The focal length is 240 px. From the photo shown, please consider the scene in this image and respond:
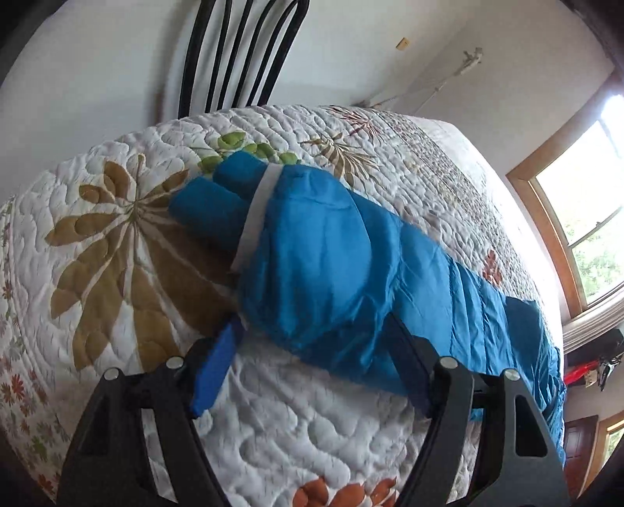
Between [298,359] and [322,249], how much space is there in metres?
0.06

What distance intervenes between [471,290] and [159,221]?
254mm

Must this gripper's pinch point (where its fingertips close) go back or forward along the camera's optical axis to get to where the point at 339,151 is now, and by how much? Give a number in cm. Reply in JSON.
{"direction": "forward", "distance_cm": 9.4}

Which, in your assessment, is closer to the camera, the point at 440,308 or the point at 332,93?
the point at 440,308

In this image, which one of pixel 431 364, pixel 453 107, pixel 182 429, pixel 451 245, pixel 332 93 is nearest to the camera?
pixel 182 429

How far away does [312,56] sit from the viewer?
0.73 meters

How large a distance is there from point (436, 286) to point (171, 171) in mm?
199

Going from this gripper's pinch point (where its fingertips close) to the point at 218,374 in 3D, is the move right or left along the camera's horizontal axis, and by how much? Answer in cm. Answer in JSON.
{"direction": "left", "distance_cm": 3.8}

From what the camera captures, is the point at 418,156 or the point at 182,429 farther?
the point at 418,156

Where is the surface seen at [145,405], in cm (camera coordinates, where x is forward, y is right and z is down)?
(5.6, -5.8, 5.2)

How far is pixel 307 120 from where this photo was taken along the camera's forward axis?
227mm

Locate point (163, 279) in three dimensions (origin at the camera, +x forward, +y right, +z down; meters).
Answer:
(0.104, -0.076, 0.011)

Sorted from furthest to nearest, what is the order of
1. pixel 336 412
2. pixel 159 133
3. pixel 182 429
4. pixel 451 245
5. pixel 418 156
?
pixel 418 156
pixel 451 245
pixel 159 133
pixel 336 412
pixel 182 429

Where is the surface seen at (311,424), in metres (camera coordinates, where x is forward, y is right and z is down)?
(0.100, -0.001, 0.085)

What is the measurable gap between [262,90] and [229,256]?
828 millimetres

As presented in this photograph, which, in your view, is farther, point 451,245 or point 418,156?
point 418,156

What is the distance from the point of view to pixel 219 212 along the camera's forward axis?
0.11 meters

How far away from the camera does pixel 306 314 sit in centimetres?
11.1

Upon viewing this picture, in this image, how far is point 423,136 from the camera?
40.5 centimetres

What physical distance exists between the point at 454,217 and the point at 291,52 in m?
0.85

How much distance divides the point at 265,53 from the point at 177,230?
29.98 inches

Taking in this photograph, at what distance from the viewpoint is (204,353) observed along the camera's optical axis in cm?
7.9

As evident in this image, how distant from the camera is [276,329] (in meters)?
0.11

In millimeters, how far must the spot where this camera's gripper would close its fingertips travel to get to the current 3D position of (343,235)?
50

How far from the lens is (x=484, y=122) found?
3.758ft

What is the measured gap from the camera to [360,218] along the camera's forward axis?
15.4cm

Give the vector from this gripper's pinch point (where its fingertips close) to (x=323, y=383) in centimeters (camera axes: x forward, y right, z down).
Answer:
(-1.6, 0.6, 3.3)
